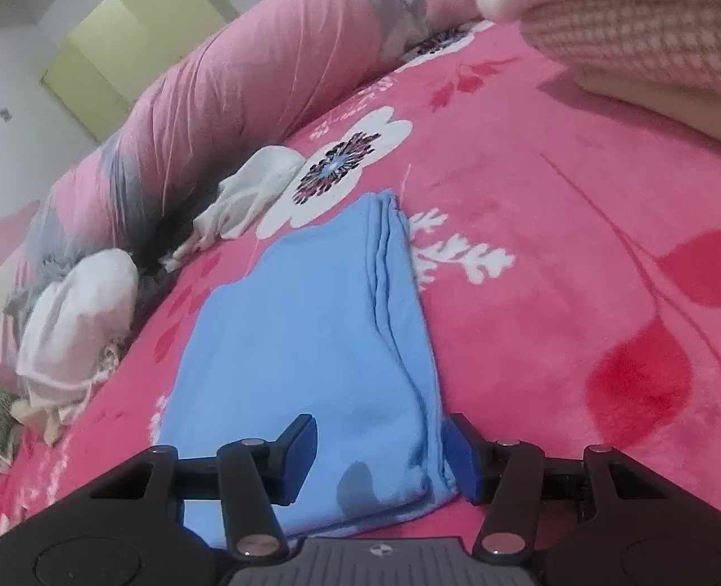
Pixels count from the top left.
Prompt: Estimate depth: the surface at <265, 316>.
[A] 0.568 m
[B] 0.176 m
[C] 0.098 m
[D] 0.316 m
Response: [D] 0.316 m

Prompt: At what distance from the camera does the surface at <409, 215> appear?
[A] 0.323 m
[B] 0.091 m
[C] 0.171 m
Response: [A] 0.323 m

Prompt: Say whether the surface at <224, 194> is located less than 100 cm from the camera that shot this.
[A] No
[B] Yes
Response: [B] Yes

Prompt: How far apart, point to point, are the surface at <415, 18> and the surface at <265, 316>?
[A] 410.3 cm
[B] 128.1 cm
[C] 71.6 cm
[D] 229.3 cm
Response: [C] 71.6 cm

